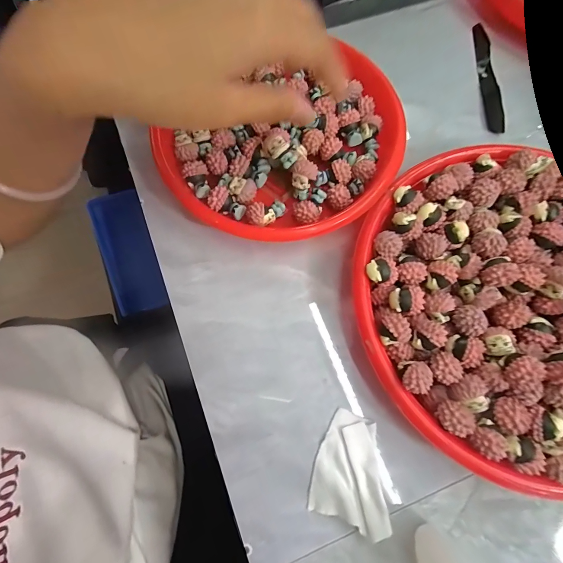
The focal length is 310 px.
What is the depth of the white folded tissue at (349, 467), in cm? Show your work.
Edge pixels: (342, 408), (362, 535)
Real size across the line of sight ~ 8.2 cm
Apparent size = sqrt((362 - 342)**2 + (535 - 408)**2) = 129 px
Depth = focal length * real size / apparent size = 310 * 8.2 / 129 = 19.7 cm
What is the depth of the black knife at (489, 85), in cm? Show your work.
Edge pixels: (478, 23), (497, 134)
Real size across the line of sight ~ 10.7 cm
Apparent size = sqrt((497 - 478)**2 + (134 - 23)**2) = 113 px
Depth = focal length * real size / apparent size = 310 * 10.7 / 113 = 29.4 cm
